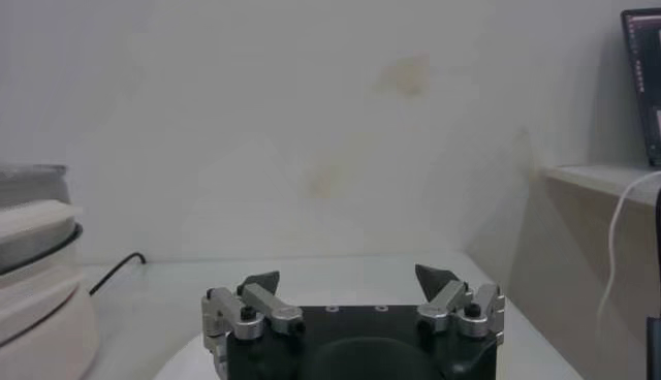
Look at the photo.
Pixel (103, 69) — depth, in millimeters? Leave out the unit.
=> 575
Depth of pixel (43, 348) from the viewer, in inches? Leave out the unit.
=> 12
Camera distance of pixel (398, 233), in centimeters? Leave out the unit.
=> 64
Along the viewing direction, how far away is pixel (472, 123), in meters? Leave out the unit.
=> 0.59
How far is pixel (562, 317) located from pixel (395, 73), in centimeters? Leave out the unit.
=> 57
